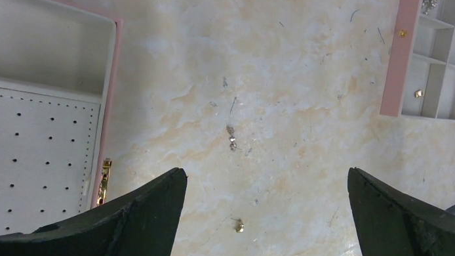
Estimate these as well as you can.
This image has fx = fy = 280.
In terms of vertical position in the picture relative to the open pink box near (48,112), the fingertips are further down.
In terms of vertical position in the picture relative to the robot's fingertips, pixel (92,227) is further down.
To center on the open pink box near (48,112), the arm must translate left.
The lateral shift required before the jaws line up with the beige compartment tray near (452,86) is 0.306m right.
